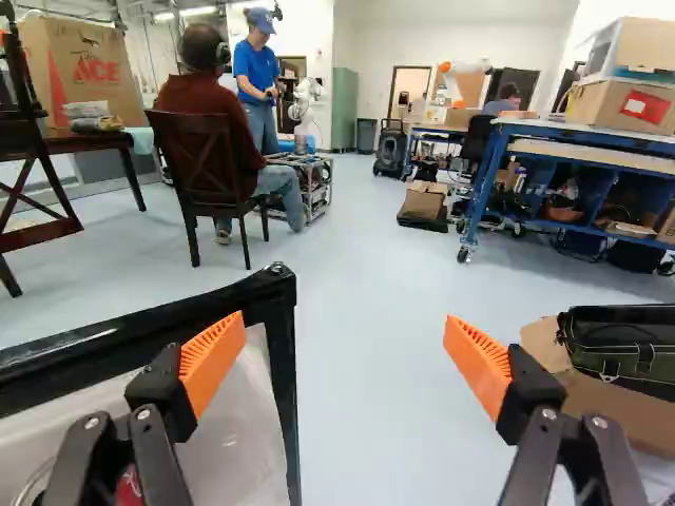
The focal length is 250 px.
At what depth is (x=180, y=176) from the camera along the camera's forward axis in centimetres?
138.3

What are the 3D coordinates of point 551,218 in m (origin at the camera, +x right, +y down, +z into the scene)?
(1.511, -0.333, 1.851)

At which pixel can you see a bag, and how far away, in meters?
[622, 344], 0.790 meters

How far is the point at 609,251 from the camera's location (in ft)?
7.132

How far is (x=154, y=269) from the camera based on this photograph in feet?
5.195

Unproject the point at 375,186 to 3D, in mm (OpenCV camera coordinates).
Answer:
(454, -1233, 4005)

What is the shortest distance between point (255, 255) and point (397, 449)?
1.466 meters

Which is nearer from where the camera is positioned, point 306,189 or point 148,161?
point 306,189

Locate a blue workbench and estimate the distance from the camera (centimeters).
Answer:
(492,174), 176.8 centimeters

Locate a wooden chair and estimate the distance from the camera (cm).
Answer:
(206,174), 136.2 cm

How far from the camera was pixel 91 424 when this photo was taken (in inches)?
3.74

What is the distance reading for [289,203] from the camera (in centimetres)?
205.5

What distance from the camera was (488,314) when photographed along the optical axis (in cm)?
146.4

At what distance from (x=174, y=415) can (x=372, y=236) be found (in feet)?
7.350

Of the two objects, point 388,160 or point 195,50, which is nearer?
point 195,50

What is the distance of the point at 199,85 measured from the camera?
120.7cm

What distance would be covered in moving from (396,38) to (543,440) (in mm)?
7404

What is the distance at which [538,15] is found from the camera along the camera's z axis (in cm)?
453.1

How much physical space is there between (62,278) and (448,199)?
348.7cm

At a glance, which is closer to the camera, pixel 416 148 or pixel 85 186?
pixel 85 186
